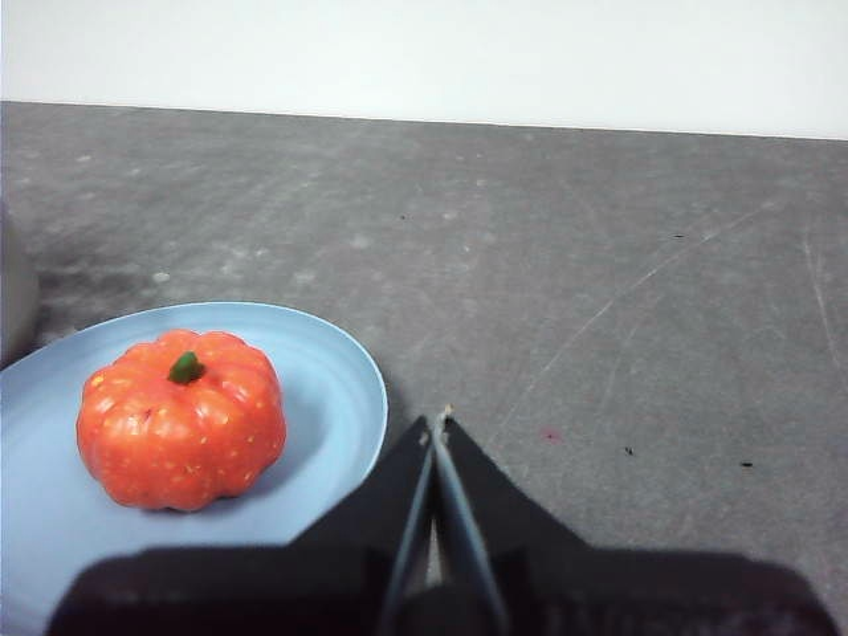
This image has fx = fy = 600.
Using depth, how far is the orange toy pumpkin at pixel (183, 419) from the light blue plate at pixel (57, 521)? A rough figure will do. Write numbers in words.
eighty-three millimetres
